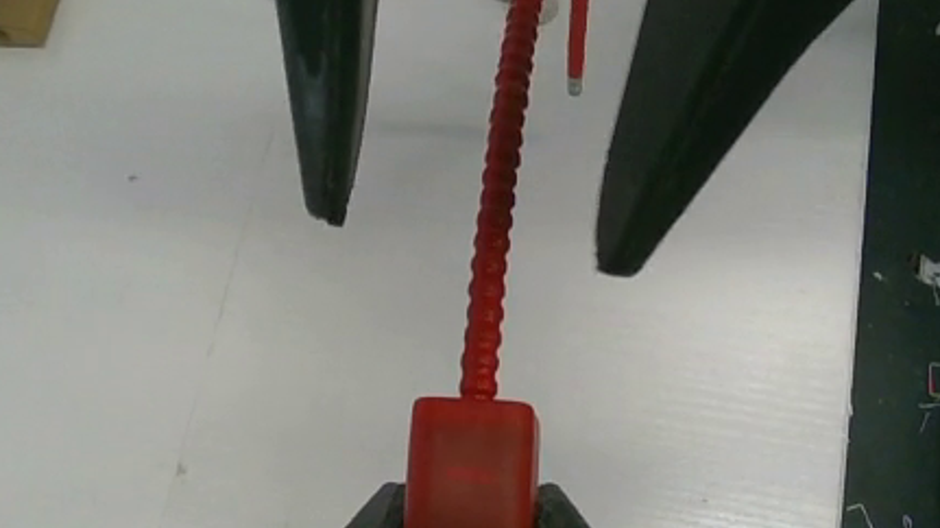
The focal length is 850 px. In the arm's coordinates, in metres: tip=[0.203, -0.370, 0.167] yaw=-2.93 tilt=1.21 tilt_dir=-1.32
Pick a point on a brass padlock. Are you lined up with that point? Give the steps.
Brass padlock: at (14, 3)
Where the gripper would land if it went straight down: (465, 497)
Gap right in the picture ≈ -0.220 m
Gap up in the picture ≈ 0.254 m
Picture right, in the arm's axes = (cos(yaw), sin(yaw)) = (cos(-2.93), sin(-2.93)) = (-0.978, -0.210)
Picture up, in the arm's axes = (-sin(yaw), cos(yaw)) = (0.210, -0.978)
Move = gap right × picture right + gap up × picture up = -0.220 × (-0.978, -0.210) + 0.254 × (0.210, -0.978) = (0.268, -0.202) m
Goal = tip + move = (0.203, -0.370) + (0.268, -0.202) = (0.471, -0.572) m
Length of the move = √(0.268² + (-0.202)²) = 0.336 m
Lined up (within 0.02 m)? 0.336 ≥ 0.02, so no
